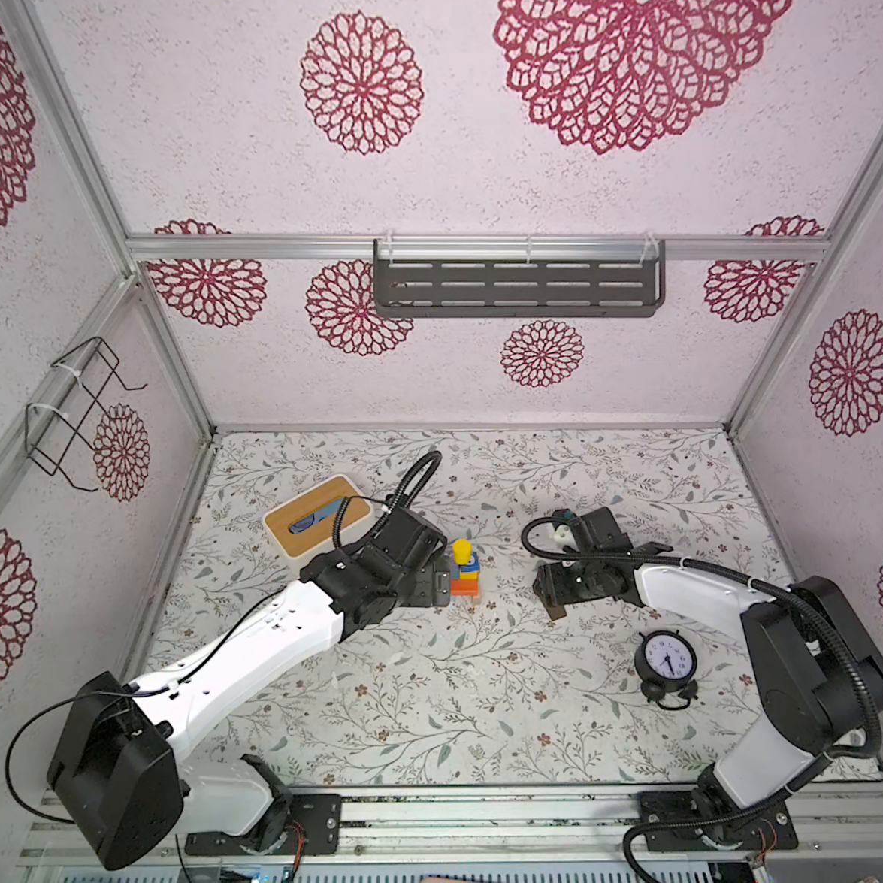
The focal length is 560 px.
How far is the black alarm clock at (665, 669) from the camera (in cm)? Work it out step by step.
Opposite edges: (663, 629), (667, 709)
Actual size: about 12.0 cm
Size in pixels = sqrt((667 - 663)^2 + (709 - 629)^2) = 80 px
Distance = focal length * actual size / size in pixels = 560 * 12.0 / 80 = 84.0 cm
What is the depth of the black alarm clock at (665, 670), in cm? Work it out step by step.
Opposite edges: (636, 672), (694, 669)
Actual size: about 9.2 cm
Size in pixels = sqrt((694 - 636)^2 + (672 - 669)^2) = 58 px
Distance = focal length * actual size / size in pixels = 560 * 9.2 / 58 = 88.8 cm
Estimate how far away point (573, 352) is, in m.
1.15
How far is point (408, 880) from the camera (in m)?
0.72
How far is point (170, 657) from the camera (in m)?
0.91
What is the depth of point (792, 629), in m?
0.48
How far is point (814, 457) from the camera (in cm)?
104.3
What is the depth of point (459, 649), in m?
0.92
